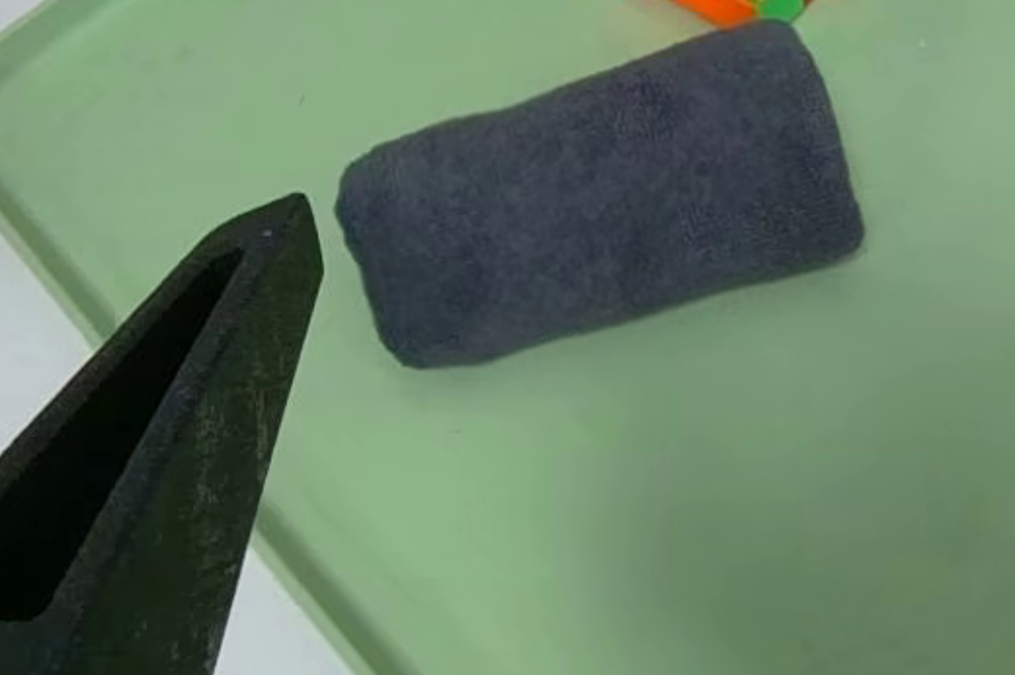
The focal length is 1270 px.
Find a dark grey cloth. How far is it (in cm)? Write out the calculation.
Pixel: (647, 190)
Edge pixels: (365, 282), (836, 126)
Size in the image = √((836 - 365)² + (282 - 126)²) = 496 px
Actual size ≈ 11.3 cm
Depth = focal length · actual size / size in the image = 1270 · 11.3 / 496 = 28.9 cm
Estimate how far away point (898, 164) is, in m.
0.327
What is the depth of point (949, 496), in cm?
28.1
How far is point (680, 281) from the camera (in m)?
0.298
